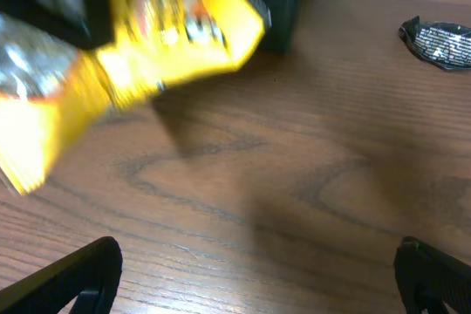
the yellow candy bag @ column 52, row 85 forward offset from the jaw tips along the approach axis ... 45 mm
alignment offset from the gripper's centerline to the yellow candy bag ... left: 84 mm / up: 49 mm
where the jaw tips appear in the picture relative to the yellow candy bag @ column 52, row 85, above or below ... below
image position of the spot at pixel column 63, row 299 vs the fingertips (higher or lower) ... lower
